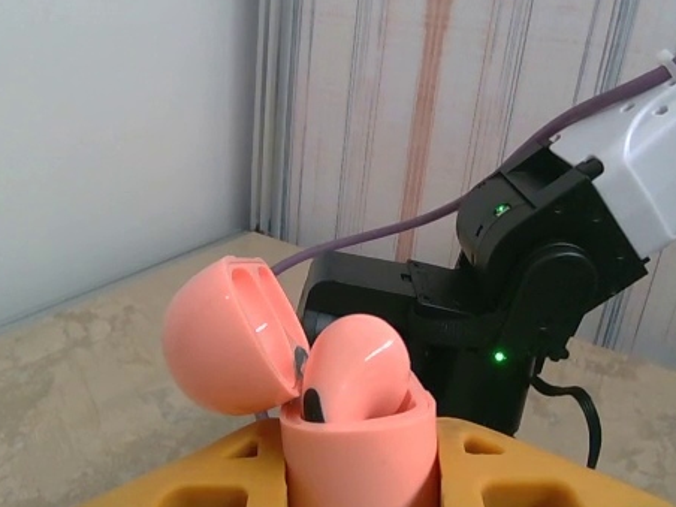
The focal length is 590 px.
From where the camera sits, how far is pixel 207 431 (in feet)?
1.642

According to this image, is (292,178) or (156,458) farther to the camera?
(292,178)

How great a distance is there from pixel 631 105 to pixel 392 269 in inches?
5.48

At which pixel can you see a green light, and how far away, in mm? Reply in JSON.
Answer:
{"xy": [498, 359], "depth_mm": 281}

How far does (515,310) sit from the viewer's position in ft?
0.824

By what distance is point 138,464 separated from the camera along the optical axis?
0.461 m

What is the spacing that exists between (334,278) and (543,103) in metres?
0.543

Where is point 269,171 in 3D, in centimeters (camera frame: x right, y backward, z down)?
(-10.9, -94.6, -13.3)

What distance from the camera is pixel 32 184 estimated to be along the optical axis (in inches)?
27.23

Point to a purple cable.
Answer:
[394, 232]

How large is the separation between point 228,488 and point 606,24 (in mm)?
724

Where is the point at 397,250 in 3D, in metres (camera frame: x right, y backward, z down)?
(0.089, -0.879, -0.005)

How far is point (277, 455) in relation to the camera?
0.255ft

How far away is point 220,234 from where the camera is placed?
3.310 feet

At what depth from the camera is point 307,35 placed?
85.3cm

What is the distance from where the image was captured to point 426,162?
0.814 meters

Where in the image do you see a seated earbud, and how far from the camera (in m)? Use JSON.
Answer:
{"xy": [361, 362], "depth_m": 0.078}

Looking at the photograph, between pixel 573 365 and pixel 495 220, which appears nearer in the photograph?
pixel 495 220

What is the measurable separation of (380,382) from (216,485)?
0.024 meters

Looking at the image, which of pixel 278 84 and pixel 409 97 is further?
pixel 278 84
